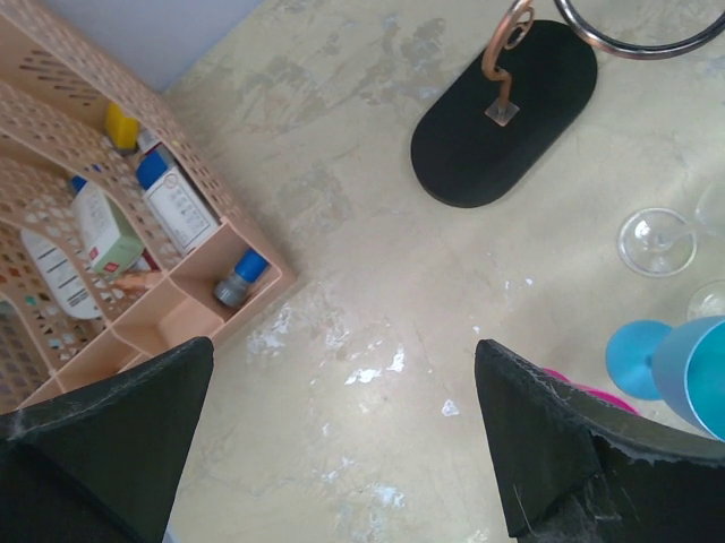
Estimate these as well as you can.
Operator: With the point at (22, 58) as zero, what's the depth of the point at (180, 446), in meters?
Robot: -0.312
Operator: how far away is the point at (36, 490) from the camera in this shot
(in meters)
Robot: 0.069
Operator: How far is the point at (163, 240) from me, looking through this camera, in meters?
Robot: 0.479
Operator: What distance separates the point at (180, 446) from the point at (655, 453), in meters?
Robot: 0.114
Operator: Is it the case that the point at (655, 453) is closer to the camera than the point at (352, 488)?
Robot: Yes
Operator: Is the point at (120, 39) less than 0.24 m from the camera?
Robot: No
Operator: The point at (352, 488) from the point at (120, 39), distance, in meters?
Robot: 0.555
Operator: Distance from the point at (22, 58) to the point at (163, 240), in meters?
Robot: 0.220
